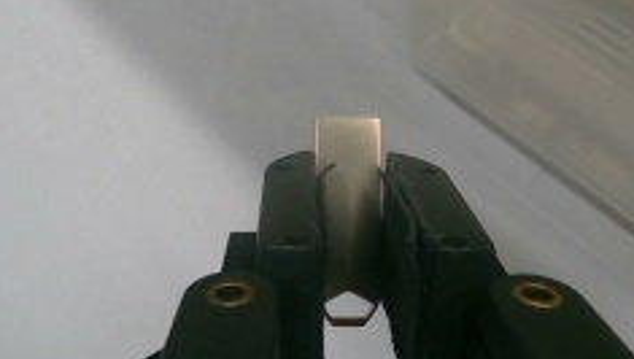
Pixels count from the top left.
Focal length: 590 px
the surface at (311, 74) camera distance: 8.9 inches.
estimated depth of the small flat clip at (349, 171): 3.7 inches.
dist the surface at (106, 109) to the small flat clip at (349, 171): 6.4 inches.
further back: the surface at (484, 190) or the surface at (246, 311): The surface at (484, 190).
